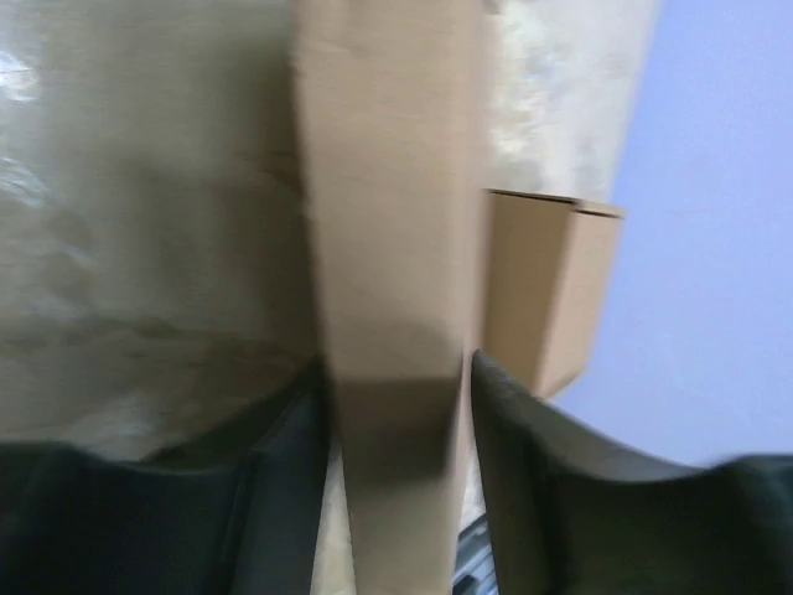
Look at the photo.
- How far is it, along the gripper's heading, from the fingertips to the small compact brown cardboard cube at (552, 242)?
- 9.8 centimetres.
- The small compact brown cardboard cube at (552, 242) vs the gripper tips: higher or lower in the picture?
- Higher.
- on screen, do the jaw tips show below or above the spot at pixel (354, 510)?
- Above.
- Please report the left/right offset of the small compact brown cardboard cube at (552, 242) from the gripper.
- 7.4 centimetres to the right.
